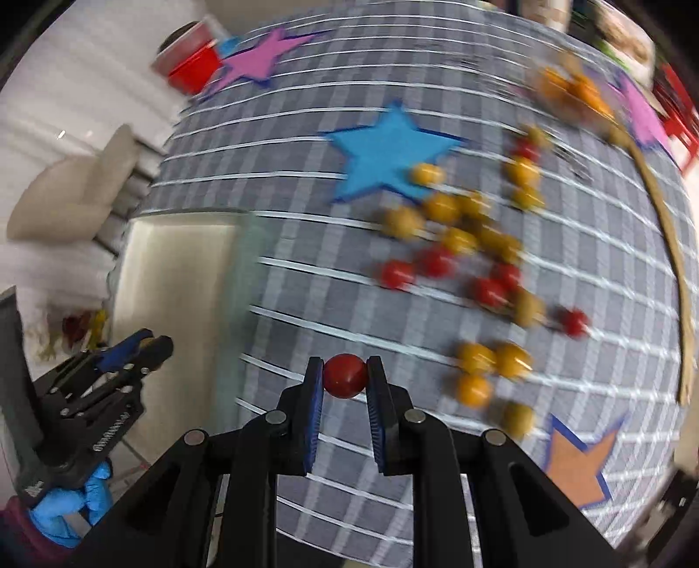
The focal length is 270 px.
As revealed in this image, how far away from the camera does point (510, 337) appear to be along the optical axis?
0.174 m

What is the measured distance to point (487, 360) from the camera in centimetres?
17.4

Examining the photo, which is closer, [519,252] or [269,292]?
[519,252]

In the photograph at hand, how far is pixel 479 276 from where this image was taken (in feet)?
0.607

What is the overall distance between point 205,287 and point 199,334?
4.6cm

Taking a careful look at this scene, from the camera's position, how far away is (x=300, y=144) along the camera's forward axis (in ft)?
0.785

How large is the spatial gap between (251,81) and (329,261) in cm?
31.9

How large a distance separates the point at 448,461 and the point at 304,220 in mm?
213

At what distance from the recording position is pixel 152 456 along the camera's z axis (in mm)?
240

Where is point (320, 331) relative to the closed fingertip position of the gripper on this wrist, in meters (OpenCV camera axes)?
(-0.019, -0.009, 0.081)

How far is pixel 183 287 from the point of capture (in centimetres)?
24.9

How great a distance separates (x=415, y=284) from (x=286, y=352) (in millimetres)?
117

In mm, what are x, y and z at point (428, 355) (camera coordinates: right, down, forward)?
(62, 43, 189)

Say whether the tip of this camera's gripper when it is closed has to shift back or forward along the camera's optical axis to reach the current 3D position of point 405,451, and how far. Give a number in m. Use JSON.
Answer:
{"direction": "back", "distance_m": 0.069}

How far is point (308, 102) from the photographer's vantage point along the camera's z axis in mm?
246

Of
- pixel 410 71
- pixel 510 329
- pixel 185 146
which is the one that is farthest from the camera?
pixel 185 146

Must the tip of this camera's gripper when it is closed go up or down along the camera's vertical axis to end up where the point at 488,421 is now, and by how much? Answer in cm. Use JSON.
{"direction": "down", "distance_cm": 5.9}

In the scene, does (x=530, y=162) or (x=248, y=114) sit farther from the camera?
(x=248, y=114)

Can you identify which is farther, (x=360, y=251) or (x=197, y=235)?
(x=197, y=235)

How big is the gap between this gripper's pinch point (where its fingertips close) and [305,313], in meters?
0.095

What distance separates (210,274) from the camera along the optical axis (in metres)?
0.241

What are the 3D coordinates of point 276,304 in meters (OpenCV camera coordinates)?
(-0.057, 0.006, 0.223)

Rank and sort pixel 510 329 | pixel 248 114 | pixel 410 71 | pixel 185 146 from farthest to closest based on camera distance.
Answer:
pixel 185 146, pixel 248 114, pixel 410 71, pixel 510 329

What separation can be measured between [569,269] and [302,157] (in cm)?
26.6

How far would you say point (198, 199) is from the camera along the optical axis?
0.872 feet

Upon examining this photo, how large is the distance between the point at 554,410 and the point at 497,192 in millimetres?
189

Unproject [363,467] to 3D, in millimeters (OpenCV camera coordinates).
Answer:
(16, 138, 187)
